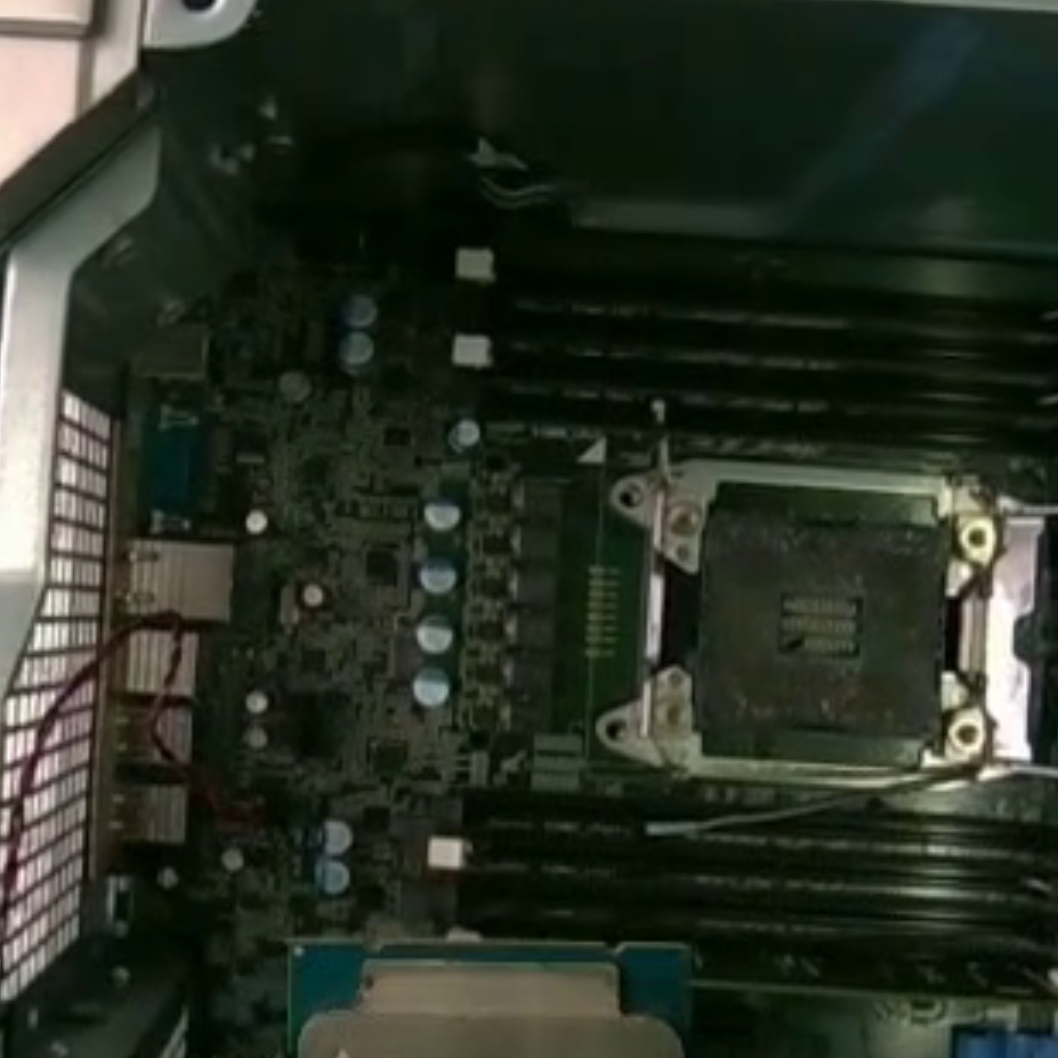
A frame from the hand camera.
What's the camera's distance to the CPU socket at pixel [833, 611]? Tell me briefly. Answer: The depth of the CPU socket at pixel [833, 611] is 324 mm.
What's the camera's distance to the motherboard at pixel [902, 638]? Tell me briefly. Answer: The depth of the motherboard at pixel [902, 638] is 323 mm.
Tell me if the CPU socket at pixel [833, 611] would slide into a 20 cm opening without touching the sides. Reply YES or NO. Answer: YES
